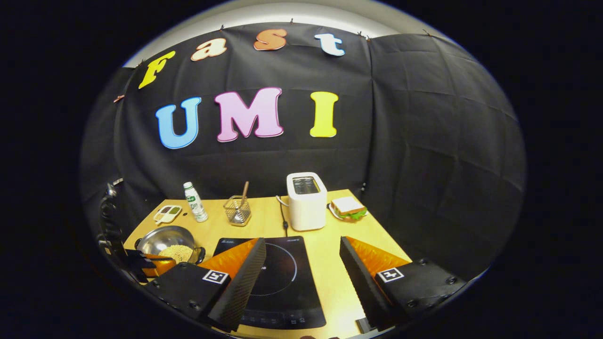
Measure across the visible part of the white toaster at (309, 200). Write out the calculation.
Real size ≈ 11.9 cm
Edges: (289, 202), (326, 199)
Apparent size = √((326 - 289)² + (202 - 199)²) = 37 px
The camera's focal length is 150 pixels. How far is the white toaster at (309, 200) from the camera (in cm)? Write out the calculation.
Distance from the camera = focal length × real size / apparent size = 150 × 11.9 / 37 = 48.2 cm
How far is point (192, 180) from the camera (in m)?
0.772
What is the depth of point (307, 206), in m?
0.463
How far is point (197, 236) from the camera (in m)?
0.445
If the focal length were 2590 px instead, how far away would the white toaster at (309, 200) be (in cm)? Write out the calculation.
Distance from the camera = focal length × real size / apparent size = 2590 × 11.9 / 37 = 833.0 cm
